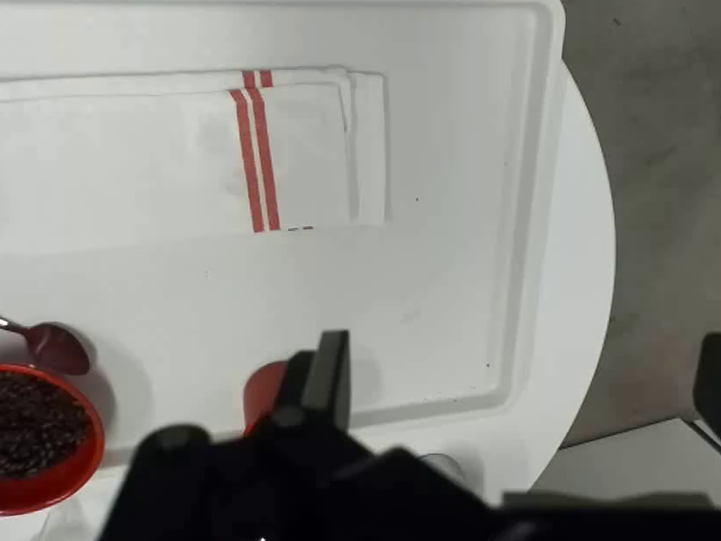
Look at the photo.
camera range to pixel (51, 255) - 56.0 cm
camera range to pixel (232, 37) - 52.5 cm
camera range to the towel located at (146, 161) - 54.5 cm
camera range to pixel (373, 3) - 52.1 cm
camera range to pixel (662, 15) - 143.4 cm
